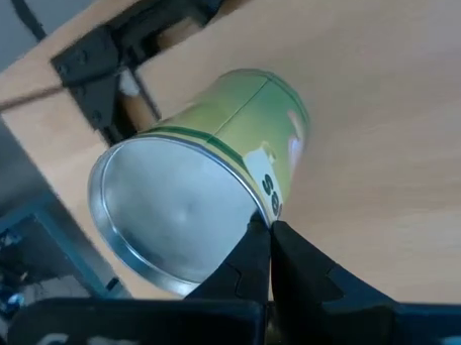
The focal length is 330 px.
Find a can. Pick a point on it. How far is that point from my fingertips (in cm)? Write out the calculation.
Where the fingertips would meet: at (267, 236), depth ~ 11.0 cm
Can: at (184, 181), depth ~ 11.7 cm
Forward = object depth - fingertip depth = 11.7 - 11.0 = 0.7 cm
Right of the fingertips ~ -2.9 cm
Down from the fingertips ~ -1.8 cm
Total distance = sqrt(forward**2 + right**2 + down**2) = sqrt(0.7**2 + (-2.9)**2 + (-1.8)**2) = 3.5 cm
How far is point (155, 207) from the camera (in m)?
0.13
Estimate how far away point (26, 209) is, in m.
1.39
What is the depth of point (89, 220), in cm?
34.5
